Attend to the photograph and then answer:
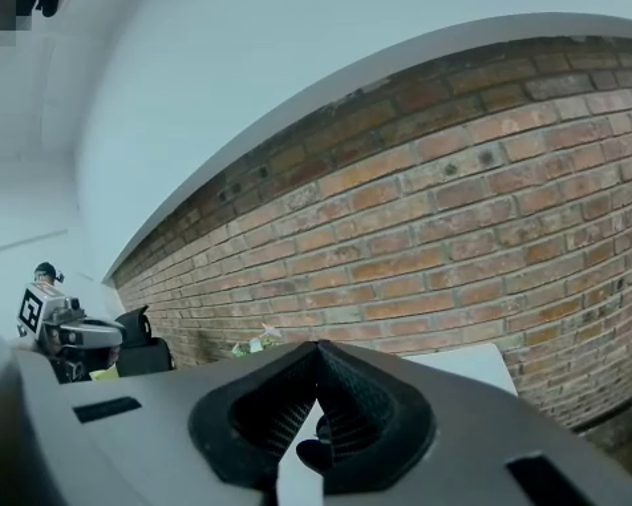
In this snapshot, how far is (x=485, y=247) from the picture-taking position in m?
0.372

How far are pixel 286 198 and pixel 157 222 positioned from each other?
666 millimetres

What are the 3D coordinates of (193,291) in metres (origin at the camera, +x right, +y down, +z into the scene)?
(-0.595, 0.191, 0.884)

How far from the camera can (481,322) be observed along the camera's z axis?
1.350 ft

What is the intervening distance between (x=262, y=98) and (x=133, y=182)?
0.742m

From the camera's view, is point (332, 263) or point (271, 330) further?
point (271, 330)

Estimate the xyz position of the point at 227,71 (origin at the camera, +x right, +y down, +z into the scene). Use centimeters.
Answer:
(-21.2, -43.2, 35.3)

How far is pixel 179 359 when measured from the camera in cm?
128.3

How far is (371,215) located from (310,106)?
0.283 m

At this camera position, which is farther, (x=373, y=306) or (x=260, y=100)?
(x=373, y=306)

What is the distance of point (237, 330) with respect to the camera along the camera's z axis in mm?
808

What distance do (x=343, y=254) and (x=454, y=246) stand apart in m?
0.269

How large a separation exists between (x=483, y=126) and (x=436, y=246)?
11.26 inches

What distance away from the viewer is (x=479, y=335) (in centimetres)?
41.9

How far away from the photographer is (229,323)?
2.685 feet

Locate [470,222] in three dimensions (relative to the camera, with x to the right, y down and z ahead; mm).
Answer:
(339, -64, 374)

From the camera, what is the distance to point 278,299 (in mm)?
655

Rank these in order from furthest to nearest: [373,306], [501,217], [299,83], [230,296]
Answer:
[230,296], [373,306], [501,217], [299,83]

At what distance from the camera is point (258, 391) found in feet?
0.201

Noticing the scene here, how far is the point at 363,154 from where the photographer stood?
1.411 feet

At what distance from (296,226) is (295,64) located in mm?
386

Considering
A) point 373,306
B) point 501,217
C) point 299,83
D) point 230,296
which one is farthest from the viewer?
point 230,296

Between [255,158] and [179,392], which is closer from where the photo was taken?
[179,392]
